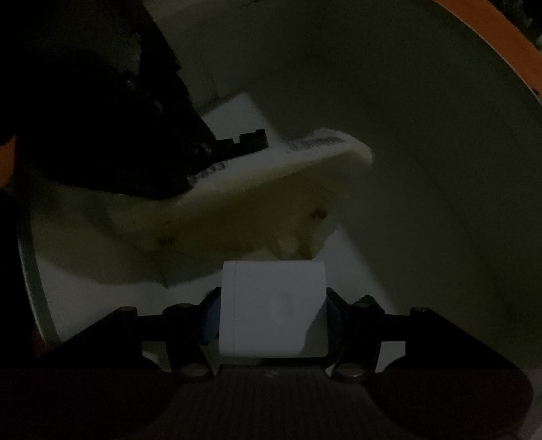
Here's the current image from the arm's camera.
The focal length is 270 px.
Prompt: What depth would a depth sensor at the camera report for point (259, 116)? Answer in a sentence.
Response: The camera is 20.8 centimeters from point (259, 116).

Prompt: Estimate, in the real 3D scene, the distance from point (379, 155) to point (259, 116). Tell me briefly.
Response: approx 10.2 centimeters

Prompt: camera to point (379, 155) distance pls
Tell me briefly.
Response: 19.3 centimeters from the camera.

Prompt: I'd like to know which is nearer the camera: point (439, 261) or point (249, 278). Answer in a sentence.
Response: Pretty sure it's point (249, 278).

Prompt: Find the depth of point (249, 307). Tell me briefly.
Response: About 11.1 centimeters from the camera.

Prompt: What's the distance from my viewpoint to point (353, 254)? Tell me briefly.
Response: Roughly 17.5 centimeters from the viewpoint.

